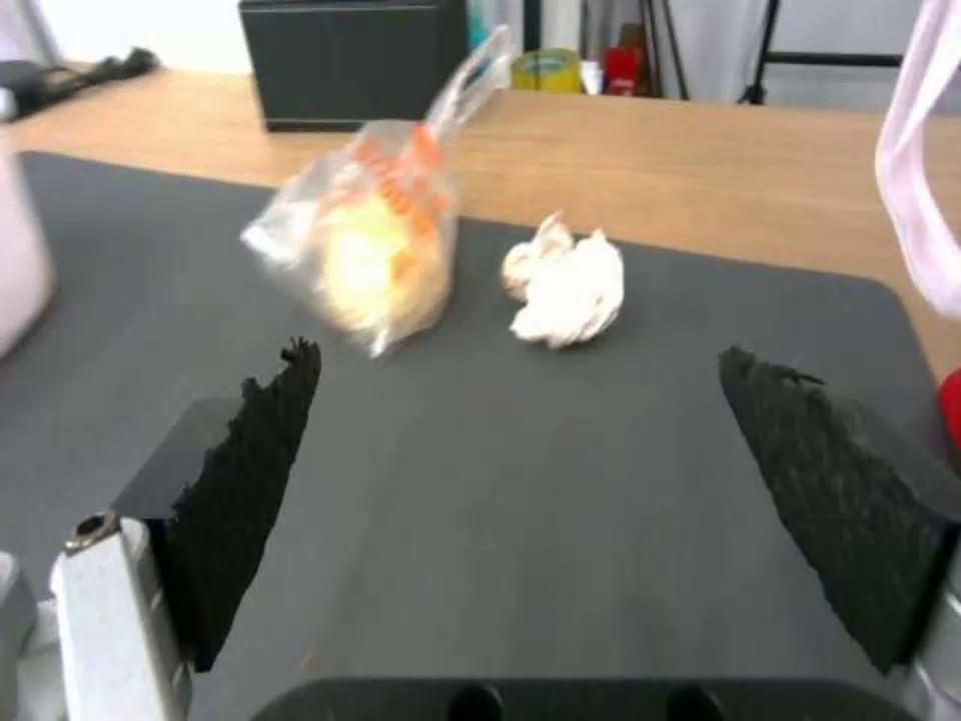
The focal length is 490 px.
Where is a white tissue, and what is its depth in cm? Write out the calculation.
Pixel: (569, 281)
Endpoints: (506, 289), (622, 270)
Apparent size = √((622 - 506)² + (289 - 270)²) = 118 px
True size ≈ 6.9 cm
Depth = focal length × true size / apparent size = 490 × 6.9 / 118 = 28.7 cm
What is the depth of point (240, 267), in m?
0.339
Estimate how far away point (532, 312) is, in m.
0.273
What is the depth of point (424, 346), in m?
0.282
